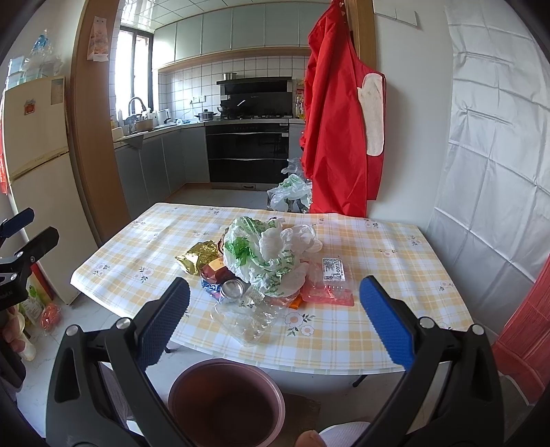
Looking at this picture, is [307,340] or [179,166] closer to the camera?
[307,340]

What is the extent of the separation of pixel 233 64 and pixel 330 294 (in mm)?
2811

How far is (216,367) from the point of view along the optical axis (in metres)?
0.412

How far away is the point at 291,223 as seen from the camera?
769 mm

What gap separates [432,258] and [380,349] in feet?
1.349

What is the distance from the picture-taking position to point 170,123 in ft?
6.932

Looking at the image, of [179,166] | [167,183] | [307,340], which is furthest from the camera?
[179,166]

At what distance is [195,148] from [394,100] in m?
2.104

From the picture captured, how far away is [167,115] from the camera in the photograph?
2.261 meters

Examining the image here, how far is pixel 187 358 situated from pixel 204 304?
1.785ft

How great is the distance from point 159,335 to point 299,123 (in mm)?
2113

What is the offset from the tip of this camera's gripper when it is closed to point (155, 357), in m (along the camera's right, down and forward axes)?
(-0.052, 0.022, -0.065)

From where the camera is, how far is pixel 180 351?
75.1cm

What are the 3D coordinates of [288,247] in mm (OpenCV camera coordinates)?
(28, 60, 465)

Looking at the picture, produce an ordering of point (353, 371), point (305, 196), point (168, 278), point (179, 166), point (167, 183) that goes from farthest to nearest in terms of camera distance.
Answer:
1. point (179, 166)
2. point (167, 183)
3. point (305, 196)
4. point (168, 278)
5. point (353, 371)

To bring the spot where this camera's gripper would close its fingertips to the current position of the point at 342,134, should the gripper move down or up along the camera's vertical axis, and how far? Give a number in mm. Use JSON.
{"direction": "up", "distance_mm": 327}

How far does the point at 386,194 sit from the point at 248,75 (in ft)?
7.812

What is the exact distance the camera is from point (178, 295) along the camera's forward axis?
0.311 feet

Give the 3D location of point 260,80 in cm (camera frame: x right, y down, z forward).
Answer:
(-17.4, -164.8, 210.4)

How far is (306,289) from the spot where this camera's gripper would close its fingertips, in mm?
372

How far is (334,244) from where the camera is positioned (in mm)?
650

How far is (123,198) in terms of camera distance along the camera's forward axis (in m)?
1.268

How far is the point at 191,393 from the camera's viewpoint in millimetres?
370

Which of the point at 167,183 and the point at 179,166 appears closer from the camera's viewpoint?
the point at 167,183

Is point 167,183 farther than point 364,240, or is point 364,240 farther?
point 167,183

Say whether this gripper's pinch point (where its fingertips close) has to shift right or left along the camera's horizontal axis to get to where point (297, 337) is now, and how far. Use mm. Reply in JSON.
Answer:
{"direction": "right", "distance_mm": 43}

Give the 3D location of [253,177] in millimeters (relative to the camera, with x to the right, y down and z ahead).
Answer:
(-245, -470, 2290)
